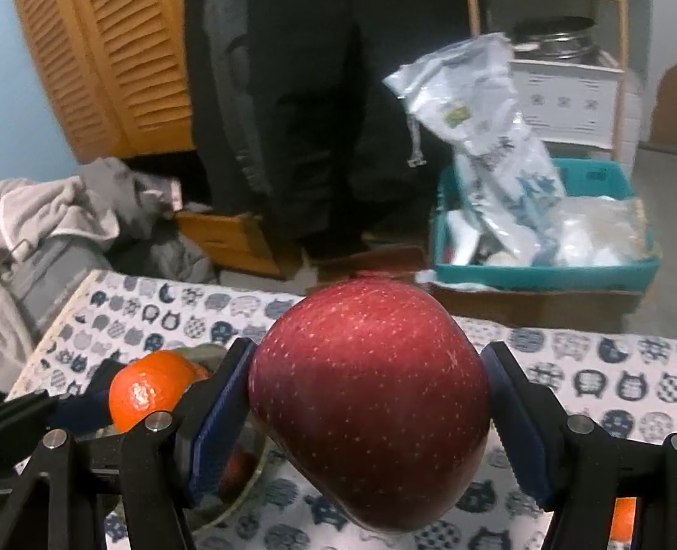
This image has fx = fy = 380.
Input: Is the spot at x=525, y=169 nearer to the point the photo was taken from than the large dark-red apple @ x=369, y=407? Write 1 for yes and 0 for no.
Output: 0
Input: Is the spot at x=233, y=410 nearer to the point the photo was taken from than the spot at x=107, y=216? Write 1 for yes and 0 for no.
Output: 1
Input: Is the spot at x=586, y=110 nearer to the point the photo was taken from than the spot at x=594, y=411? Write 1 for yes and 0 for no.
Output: 0
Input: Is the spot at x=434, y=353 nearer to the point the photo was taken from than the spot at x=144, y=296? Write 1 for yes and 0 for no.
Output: 1
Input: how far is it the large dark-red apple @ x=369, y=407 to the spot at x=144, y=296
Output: Estimated: 59.8cm.
